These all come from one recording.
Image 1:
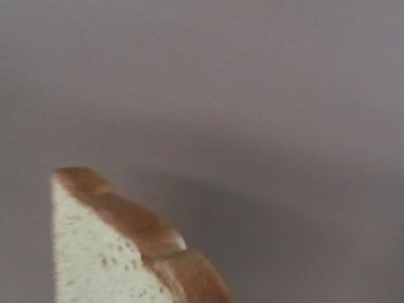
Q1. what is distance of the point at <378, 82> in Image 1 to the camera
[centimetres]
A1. 42.2 centimeters.

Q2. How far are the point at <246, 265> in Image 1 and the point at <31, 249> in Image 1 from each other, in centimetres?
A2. 17.3 centimeters.

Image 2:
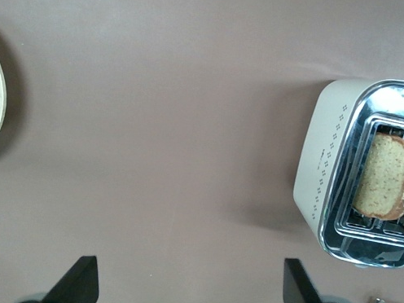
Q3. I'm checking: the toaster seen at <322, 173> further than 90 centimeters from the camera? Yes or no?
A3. No.

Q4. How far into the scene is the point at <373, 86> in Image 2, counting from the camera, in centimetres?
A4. 37.6 centimeters.

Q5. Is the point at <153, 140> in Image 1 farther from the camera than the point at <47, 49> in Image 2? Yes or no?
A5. No.

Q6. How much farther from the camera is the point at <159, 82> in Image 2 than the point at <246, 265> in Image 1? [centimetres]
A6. 11.0 centimeters.

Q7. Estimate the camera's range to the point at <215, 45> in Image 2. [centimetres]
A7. 53.6 centimeters.

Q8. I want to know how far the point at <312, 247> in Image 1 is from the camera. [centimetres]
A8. 45.0 centimeters.

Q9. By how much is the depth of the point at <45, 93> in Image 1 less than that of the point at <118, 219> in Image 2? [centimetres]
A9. 22.5 centimeters.

